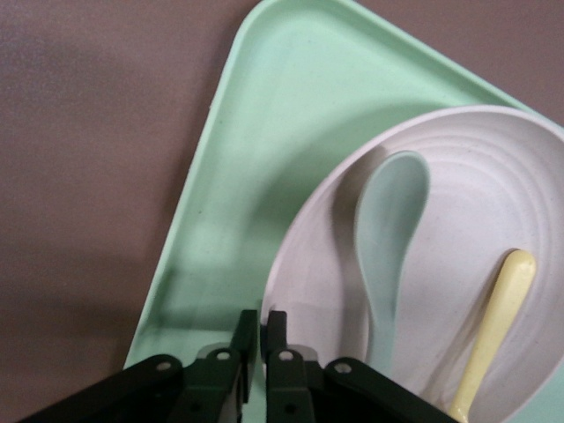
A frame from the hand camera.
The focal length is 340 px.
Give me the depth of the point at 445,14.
16.4 centimetres
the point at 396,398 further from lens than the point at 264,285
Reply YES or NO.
NO
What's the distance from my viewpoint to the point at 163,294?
15.4 centimetres
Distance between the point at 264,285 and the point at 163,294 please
4.7 centimetres
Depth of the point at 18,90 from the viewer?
12.7 centimetres
